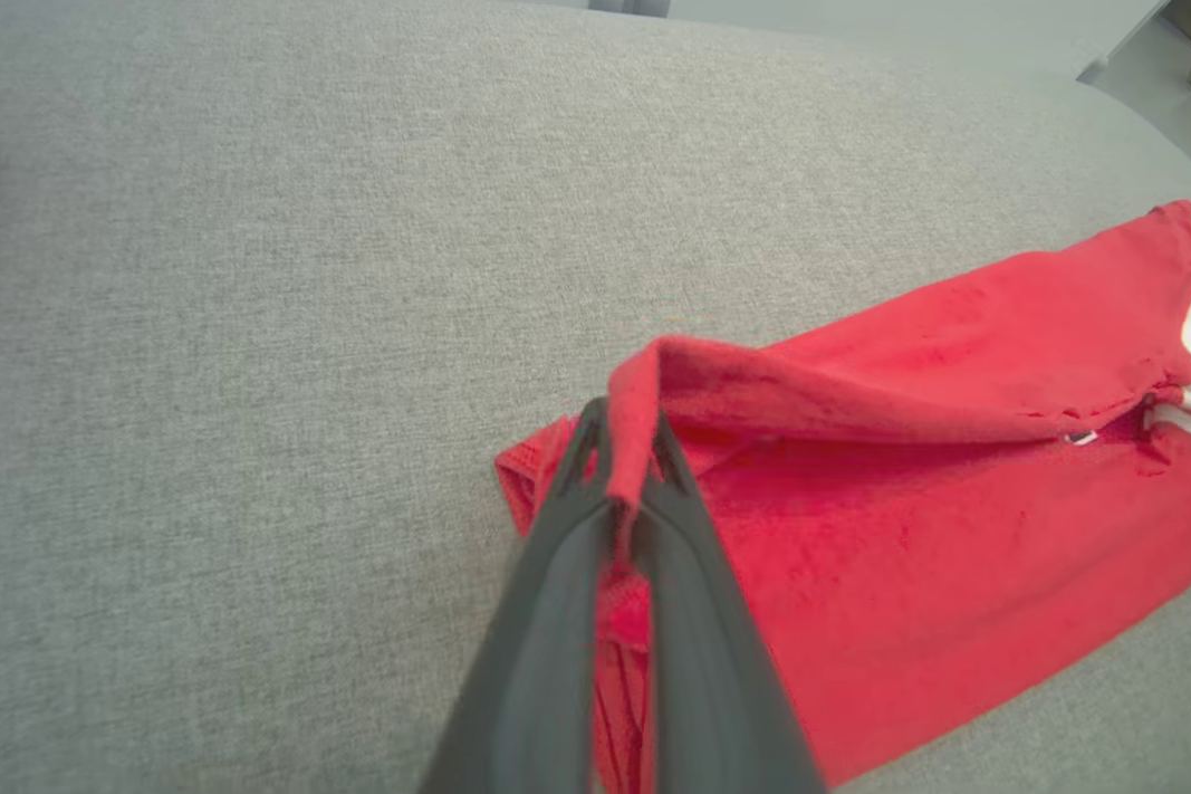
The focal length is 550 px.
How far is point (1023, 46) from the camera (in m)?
0.882
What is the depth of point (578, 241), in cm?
20.9
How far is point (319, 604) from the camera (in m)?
0.135
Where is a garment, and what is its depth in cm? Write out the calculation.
Pixel: (966, 504)
Edges: (909, 293), (1094, 646)
Apparent span = √((1094 − 909)² + (646 − 293)²) = 399 px
Real span ≈ 14.9 cm
Distance from the camera = focal length × real span / apparent span = 550 × 14.9 / 399 = 20.5 cm
